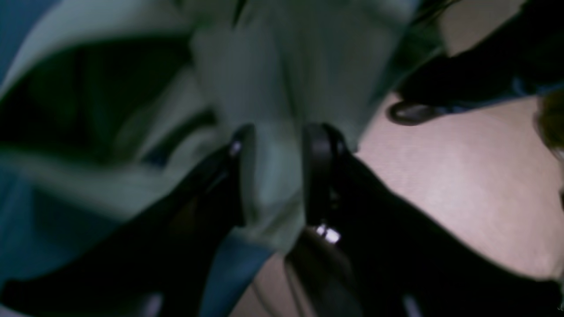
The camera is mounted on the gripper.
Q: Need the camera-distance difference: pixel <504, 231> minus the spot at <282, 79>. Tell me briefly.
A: Pixel <504, 231> is 0.899 metres farther back.
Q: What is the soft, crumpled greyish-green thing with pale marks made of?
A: Fabric
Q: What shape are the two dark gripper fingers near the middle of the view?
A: They are narrow at the tips and get wider toward the bottom of the picture.
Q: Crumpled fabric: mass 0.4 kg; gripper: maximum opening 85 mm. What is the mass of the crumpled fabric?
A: The crumpled fabric has a mass of 0.4 kg.
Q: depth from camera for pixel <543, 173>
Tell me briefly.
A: 1.104 metres.
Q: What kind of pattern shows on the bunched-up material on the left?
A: Pale dashes or stripes
